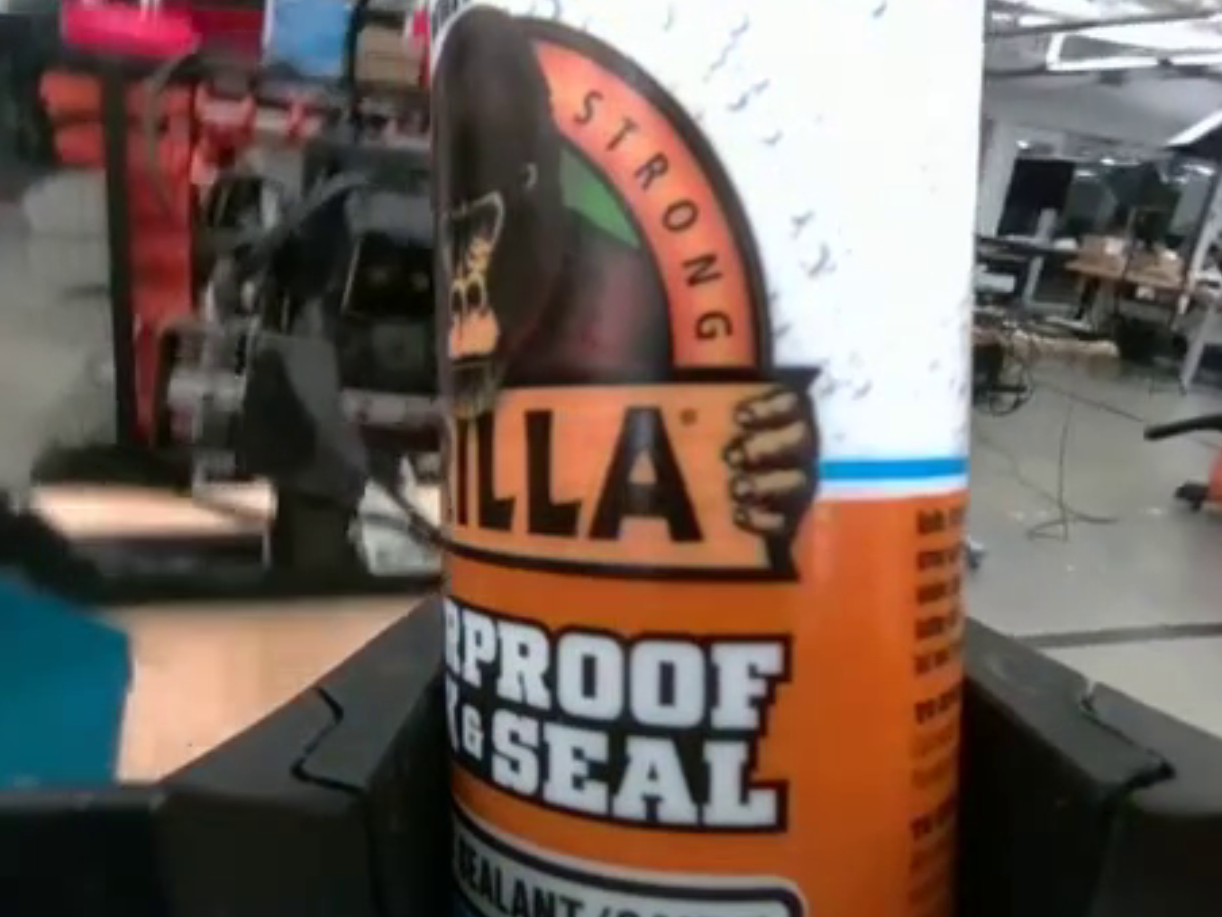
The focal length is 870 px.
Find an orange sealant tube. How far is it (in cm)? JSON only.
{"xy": [704, 125], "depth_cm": 6.2}
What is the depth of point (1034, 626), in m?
2.408
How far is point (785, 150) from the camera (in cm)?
6.2
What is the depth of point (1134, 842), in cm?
5.5
